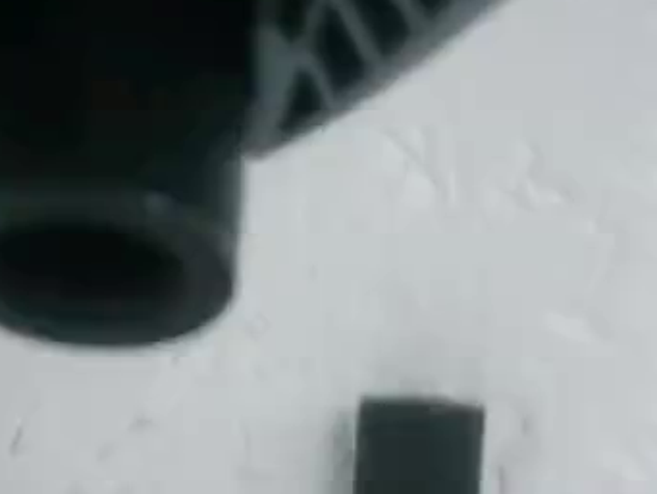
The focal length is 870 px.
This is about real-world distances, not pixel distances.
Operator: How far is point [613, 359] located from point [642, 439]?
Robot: 24 mm
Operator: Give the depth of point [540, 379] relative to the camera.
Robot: 255 mm
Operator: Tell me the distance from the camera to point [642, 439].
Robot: 253 mm
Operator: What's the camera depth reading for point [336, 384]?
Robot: 256 mm
